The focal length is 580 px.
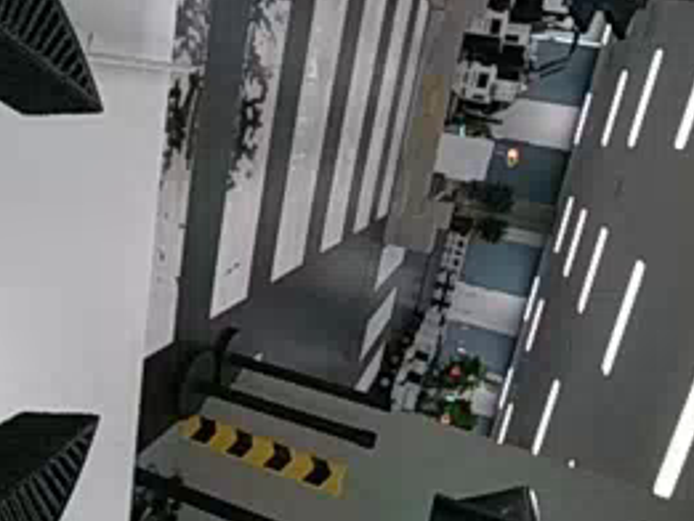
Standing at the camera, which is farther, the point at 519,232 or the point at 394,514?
the point at 519,232

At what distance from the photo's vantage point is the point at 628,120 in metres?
8.603

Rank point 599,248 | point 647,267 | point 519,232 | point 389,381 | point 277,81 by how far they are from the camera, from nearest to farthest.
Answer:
point 277,81, point 647,267, point 599,248, point 389,381, point 519,232

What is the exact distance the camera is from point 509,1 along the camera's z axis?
838.2cm

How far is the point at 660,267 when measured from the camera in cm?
545.9

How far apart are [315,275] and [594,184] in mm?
7453

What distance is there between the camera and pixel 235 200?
8.725 feet

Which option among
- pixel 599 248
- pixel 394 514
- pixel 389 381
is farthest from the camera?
pixel 389 381

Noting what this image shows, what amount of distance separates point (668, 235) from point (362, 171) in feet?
9.499

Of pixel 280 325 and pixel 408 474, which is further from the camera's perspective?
pixel 280 325

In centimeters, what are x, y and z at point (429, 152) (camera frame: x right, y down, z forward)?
(103.1, -137.0, 743.0)

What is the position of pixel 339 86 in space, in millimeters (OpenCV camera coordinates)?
(-57, -1124, 3726)

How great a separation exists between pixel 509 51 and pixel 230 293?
7831 mm

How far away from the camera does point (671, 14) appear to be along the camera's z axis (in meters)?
7.613

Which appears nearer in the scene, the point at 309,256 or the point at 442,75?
the point at 309,256

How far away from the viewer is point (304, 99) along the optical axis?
319.5 cm

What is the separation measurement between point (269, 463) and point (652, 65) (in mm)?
7856

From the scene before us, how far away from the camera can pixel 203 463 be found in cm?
258.1

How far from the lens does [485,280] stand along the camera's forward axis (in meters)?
15.057

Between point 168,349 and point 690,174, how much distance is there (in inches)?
194.03

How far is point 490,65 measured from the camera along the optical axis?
8709 mm

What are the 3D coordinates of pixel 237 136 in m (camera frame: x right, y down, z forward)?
(-0.484, -0.546, 2.520)

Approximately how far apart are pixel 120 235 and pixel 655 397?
5.026 metres
